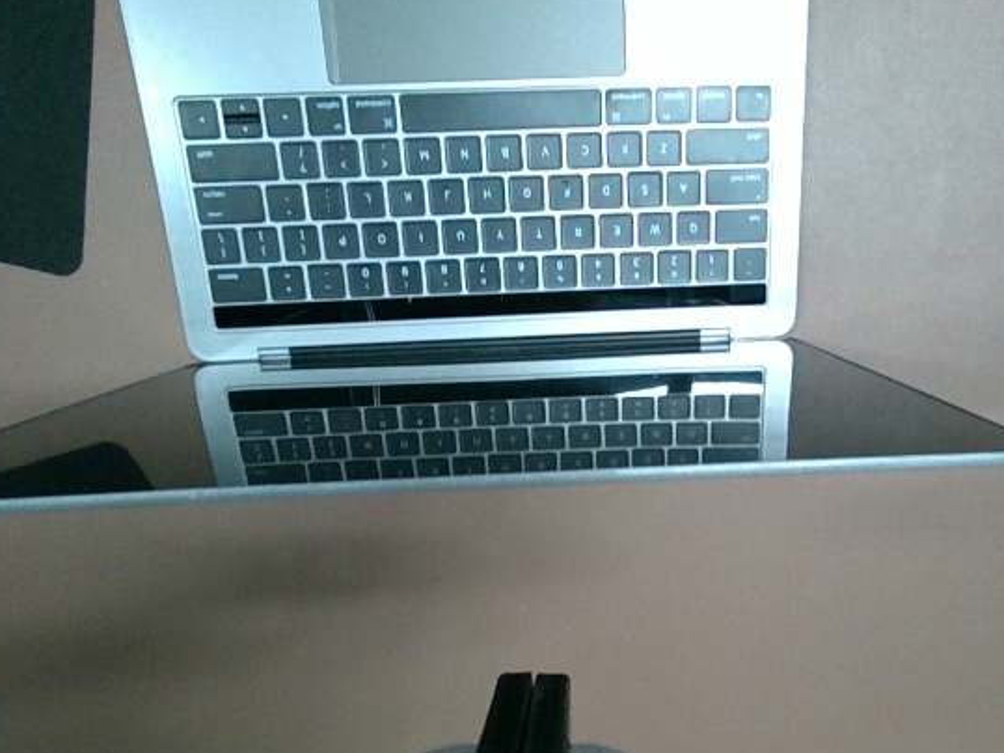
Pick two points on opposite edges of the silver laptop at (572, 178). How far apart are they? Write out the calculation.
Physical size ≈ 30.0 cm
Edges: (157, 178), (800, 178)
Size in the image = 800 − 157 = 643 px
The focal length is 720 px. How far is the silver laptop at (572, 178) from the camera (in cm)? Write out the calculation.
Distance from the camera = focal length × physical size / size in the image = 720 × 30.0 / 643 = 33.6 cm
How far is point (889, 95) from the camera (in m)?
0.343
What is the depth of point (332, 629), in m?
0.407
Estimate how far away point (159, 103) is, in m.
0.320
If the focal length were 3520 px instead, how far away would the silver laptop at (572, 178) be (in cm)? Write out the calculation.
Distance from the camera = focal length × physical size / size in the image = 3520 × 30.0 / 643 = 164.2 cm
